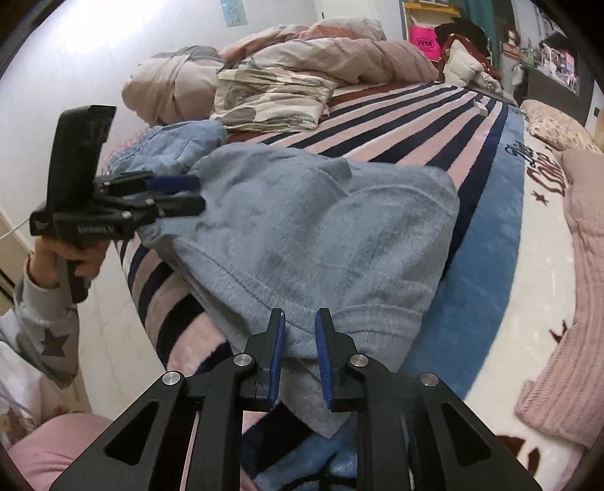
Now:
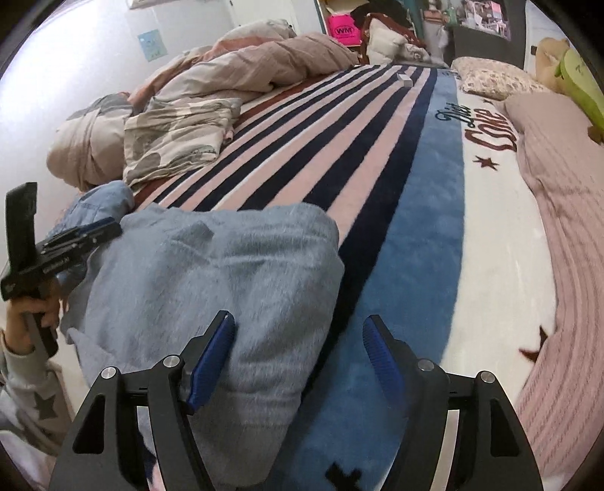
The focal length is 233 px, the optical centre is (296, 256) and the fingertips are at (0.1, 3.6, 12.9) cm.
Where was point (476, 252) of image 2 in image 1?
[527, 255]
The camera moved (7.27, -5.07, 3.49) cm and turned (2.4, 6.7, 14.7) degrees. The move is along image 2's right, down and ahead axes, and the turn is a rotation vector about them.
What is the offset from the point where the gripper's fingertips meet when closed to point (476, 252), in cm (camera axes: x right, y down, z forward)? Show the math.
In image 1: (527, 255)
Lens distortion: too large to triangulate
Depth ≈ 14.7 cm
Right of the camera ≈ 14.7 cm
Down from the camera ≈ -0.4 cm
From the fingertips = (right, down, depth) - fingertips = (14.7, -0.4, 14.7) - (0.1, 3.6, 12.9) = (14.6, -4.0, 1.8) cm
Is that point where the fingertips would close? no
